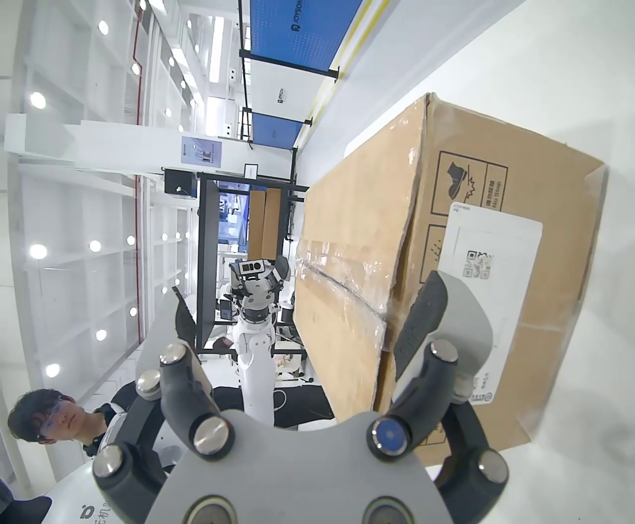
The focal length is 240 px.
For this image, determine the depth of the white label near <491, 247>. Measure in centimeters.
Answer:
14.3 cm.
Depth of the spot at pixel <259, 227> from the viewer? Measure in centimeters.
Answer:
100.2 cm.
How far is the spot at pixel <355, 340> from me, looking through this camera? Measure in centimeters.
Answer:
19.3 cm.
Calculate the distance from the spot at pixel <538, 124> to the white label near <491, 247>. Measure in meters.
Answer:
0.161 m.
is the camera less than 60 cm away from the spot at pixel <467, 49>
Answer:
Yes.
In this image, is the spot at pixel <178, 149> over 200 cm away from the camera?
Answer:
Yes.
